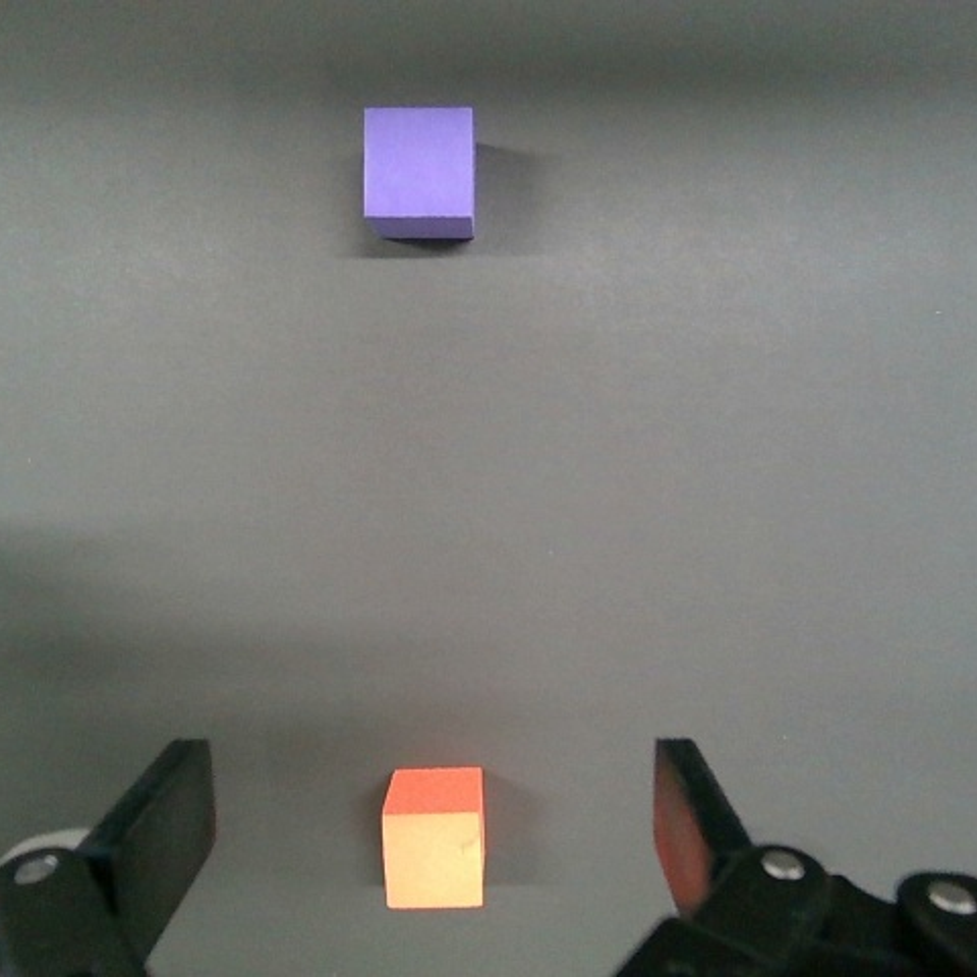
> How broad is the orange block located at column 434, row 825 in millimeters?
62 mm.
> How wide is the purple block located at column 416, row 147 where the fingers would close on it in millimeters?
61 mm.
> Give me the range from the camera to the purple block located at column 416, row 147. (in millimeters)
444 mm.
